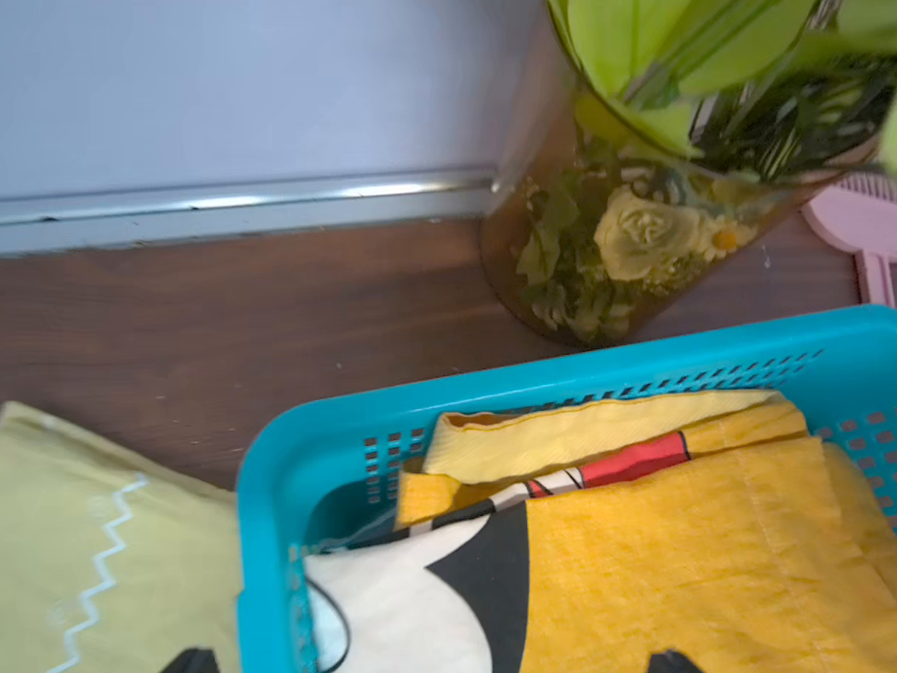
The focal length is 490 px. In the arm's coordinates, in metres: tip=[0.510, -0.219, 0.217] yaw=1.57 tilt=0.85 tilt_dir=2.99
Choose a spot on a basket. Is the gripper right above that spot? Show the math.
Basket: pixel (851, 364)
Going straight down, the gripper lands at: (388, 599)
Gap right in the picture ≈ 0.260 m
Gap up in the picture ≈ 0.109 m
Picture right, in the arm's axes = (cos(yaw), sin(yaw)) = (cos(1.57), sin(1.57)) = (0.001, 1.000)
Picture up, in the arm's axes = (-sin(yaw), cos(yaw)) = (-1.000, 0.001)
Move = gap right × picture right + gap up × picture up = 0.260 × (0.001, 1.000) + 0.109 × (-1.000, 0.001) = (-0.109, 0.260) m
New position = tip + move = (0.510, -0.219) + (-0.109, 0.260) = (0.401, 0.041) m
Length of the move = √((-0.109)² + 0.260²) = 0.282 m
Lined up (within 0.02 m)? 0.282 ≥ 0.02, so no
